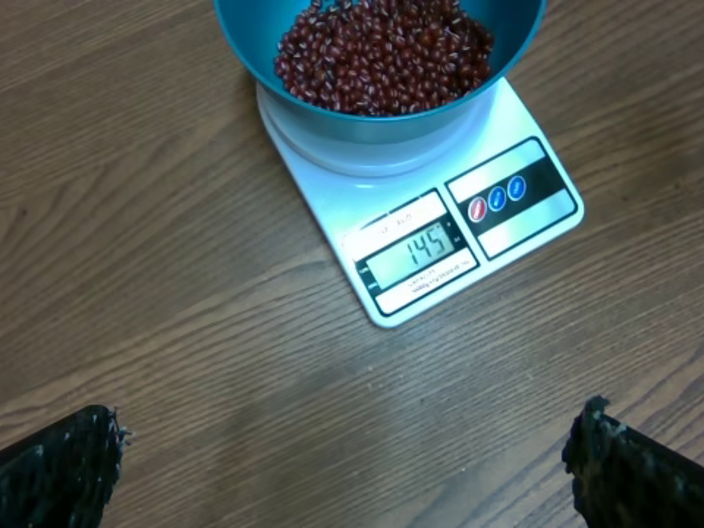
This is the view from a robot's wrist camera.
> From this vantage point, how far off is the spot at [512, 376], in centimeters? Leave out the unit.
29.1
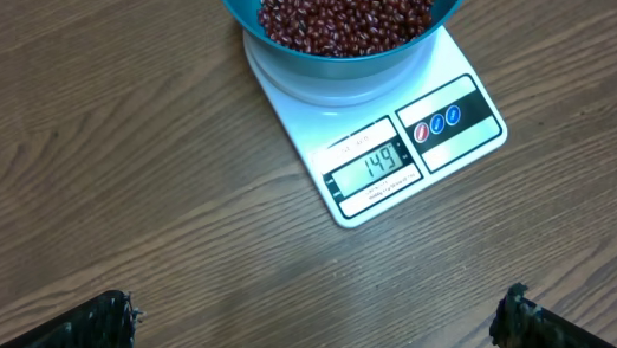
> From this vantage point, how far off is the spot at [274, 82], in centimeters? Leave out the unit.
29.4
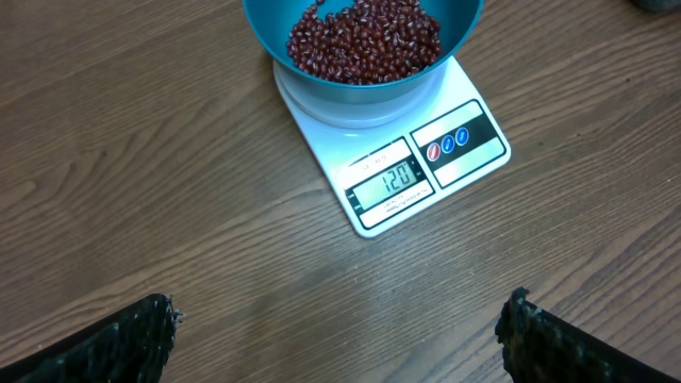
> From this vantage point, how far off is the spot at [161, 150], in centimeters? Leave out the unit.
32.3
